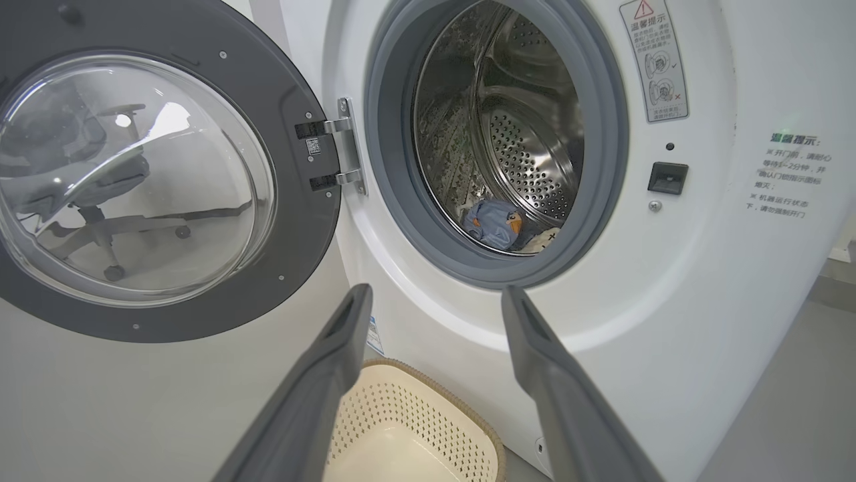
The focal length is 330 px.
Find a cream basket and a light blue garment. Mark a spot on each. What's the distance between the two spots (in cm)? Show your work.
Cream basket: pixel (411, 437), depth: about 53.4 cm
Light blue garment: pixel (491, 229), depth: about 51.9 cm
Gap across the image: about 36.5 cm
Depth gap = 53.4 - 51.9 = 1.5 cm
Straight-line distance = sqrt(gap across the image^2 + depth gap^2) = sqrt(36.5^2 + 1.5^2) = 36.5 cm
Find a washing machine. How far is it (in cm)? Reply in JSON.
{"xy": [631, 211], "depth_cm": 25.6}
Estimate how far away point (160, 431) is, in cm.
57.8
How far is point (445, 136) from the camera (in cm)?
59.3
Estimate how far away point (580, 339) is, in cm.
32.1
